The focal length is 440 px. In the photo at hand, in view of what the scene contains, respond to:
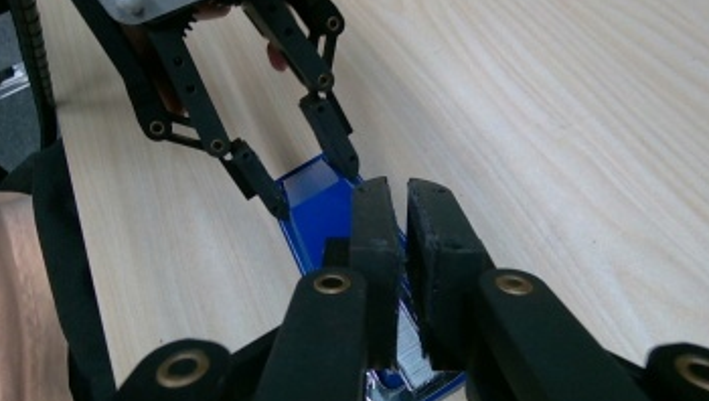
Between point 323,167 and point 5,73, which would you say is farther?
point 5,73

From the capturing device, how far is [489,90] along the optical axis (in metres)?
0.257

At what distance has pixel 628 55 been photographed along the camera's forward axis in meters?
0.252

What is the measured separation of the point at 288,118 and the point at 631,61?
0.205 metres

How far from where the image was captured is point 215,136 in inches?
6.75

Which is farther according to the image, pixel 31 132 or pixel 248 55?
pixel 31 132

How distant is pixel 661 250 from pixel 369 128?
0.161 metres

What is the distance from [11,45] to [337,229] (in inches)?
63.92

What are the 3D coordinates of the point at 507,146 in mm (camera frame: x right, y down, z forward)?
(84, -30, 241)

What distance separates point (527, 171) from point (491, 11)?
0.117 meters

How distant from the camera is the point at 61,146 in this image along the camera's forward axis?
29.6cm

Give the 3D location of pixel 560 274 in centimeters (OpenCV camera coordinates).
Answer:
(9.9, 3.5, 21.0)

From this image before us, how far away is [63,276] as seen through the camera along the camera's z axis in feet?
0.872

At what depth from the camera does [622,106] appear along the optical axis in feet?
0.787

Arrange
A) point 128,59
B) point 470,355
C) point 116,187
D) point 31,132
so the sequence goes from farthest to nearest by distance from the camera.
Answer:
point 31,132 → point 116,187 → point 128,59 → point 470,355

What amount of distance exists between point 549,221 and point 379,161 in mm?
95

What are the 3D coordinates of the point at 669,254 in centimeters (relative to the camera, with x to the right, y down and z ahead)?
(14.9, 2.5, 20.6)

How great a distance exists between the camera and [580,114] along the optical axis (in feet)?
0.793

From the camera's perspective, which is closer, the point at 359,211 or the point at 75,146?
the point at 359,211

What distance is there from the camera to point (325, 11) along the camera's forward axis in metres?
0.173

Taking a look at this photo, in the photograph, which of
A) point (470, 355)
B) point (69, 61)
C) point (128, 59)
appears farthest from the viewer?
point (69, 61)

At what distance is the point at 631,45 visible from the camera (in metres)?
0.254

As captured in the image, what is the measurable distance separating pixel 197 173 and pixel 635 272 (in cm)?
24.0
